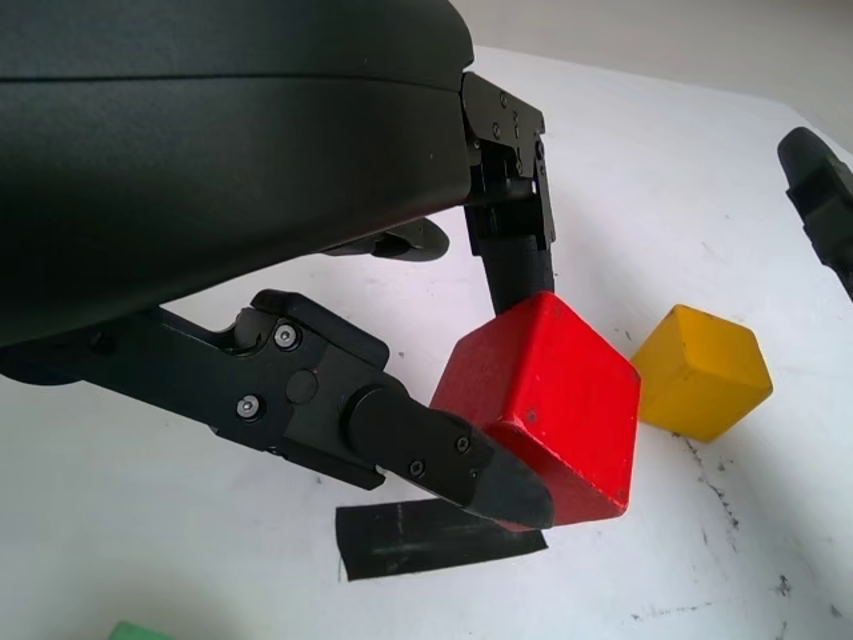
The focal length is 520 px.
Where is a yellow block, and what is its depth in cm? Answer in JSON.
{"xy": [703, 372], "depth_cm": 23.4}
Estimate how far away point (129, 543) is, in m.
0.18
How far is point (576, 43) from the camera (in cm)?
56.9
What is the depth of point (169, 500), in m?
0.19
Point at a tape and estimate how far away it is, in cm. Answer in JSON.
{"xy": [427, 538], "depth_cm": 20.8}
